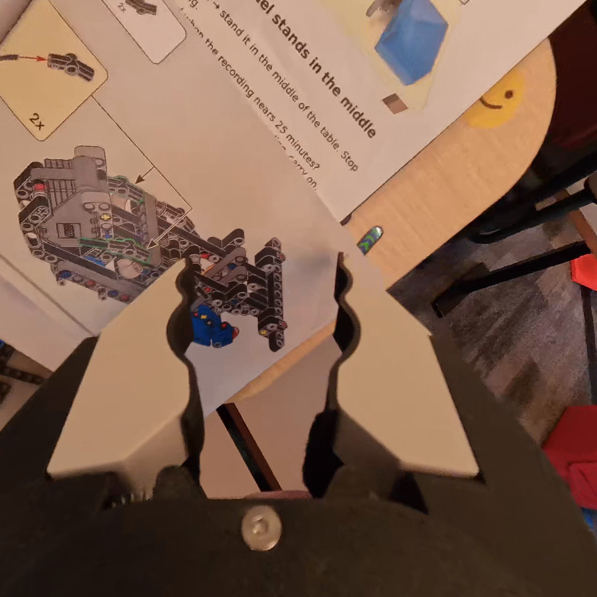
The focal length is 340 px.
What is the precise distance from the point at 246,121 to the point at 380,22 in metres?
0.06

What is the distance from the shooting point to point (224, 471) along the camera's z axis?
0.33 metres

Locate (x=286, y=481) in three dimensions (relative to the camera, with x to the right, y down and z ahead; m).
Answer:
(-0.017, 0.193, 0.366)

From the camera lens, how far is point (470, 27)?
0.447ft

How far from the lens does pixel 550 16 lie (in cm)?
13.8

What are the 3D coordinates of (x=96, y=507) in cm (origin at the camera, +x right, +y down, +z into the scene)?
(-3.3, 3.3, 5.2)

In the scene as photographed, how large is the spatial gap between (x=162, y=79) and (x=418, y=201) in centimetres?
11.6

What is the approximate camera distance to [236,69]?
0.444 feet

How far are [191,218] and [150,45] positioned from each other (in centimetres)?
6.3

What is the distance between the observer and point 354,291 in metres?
0.11

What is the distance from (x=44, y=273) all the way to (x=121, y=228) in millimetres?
39

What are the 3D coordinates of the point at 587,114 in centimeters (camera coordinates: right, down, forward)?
(60.6, -39.2, 78.6)

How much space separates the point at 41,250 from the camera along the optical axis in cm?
13.1

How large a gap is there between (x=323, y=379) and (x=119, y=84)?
1.206ft

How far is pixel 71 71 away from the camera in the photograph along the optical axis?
116mm

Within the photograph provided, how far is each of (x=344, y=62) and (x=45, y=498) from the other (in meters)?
0.16

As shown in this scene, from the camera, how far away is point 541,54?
0.14 m

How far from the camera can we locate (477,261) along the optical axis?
2021 millimetres
